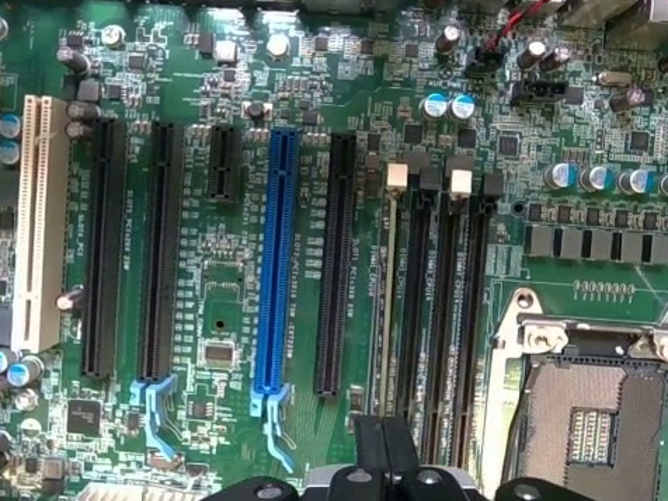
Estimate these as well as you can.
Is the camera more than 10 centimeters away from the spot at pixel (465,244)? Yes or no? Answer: yes
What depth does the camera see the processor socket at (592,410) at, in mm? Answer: 200 millimeters
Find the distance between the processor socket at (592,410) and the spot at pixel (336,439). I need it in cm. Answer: 9.3 centimeters
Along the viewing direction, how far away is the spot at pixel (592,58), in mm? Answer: 191 millimeters
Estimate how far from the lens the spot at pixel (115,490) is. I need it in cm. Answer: 20.1 centimeters
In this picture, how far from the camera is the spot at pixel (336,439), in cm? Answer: 20.3 centimeters
